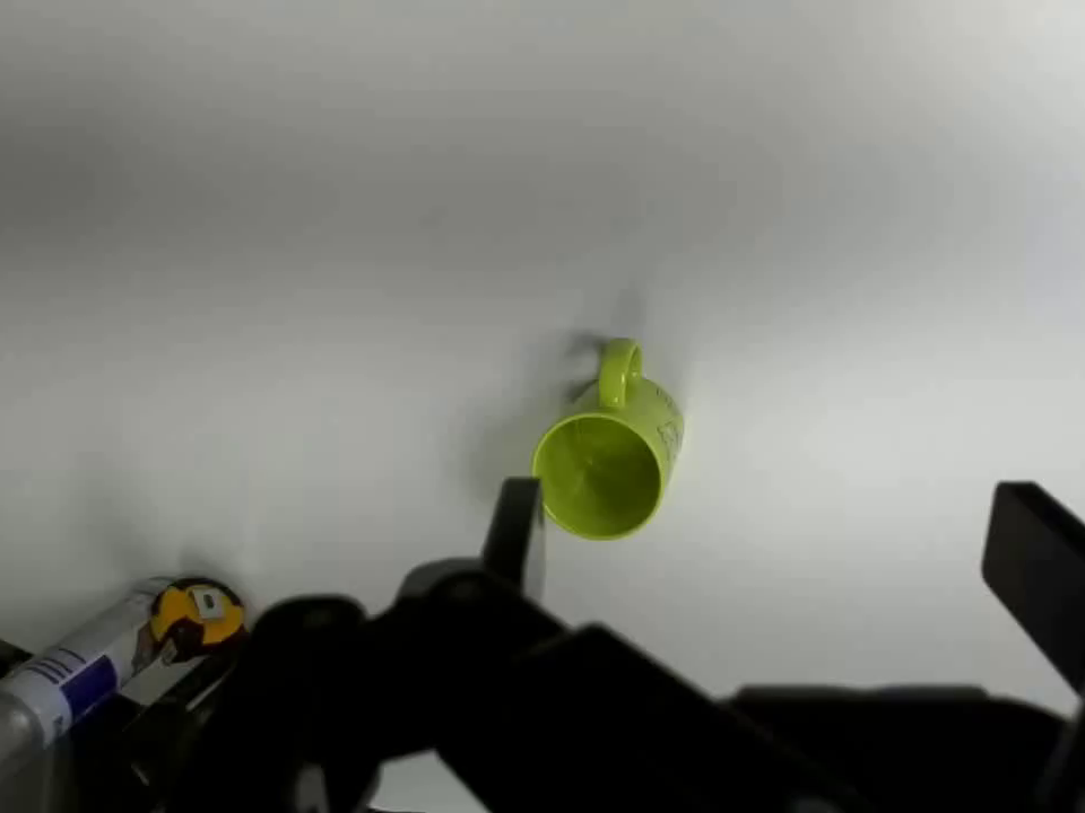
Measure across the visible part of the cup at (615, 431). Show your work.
Physical size: about 12.7 cm
Edge pixels: (574, 534), (642, 364)
Apparent size = sqrt((642 - 574)^2 + (534 - 364)^2) = 183 px
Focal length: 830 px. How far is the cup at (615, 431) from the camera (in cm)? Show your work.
Distance from the camera = focal length * physical size / apparent size = 830 * 12.7 / 183 = 57.6 cm
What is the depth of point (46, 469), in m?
0.733
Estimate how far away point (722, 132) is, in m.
0.531
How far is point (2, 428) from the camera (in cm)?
72.8
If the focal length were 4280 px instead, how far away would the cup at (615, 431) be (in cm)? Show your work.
Distance from the camera = focal length * physical size / apparent size = 4280 * 12.7 / 183 = 297.0 cm
